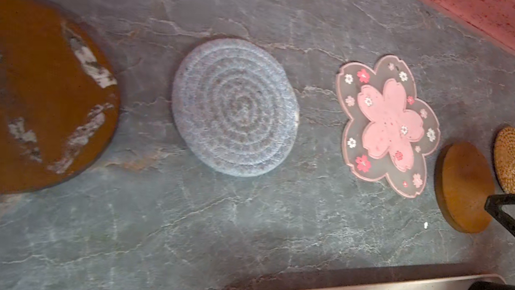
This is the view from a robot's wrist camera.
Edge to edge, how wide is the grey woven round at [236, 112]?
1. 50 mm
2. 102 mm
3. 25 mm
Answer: 2. 102 mm
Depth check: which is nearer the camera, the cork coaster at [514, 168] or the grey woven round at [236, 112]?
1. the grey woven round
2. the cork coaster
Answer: 1. the grey woven round
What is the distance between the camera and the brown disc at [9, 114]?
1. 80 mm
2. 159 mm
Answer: 2. 159 mm
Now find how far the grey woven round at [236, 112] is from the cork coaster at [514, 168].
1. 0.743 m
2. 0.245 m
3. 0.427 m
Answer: 3. 0.427 m
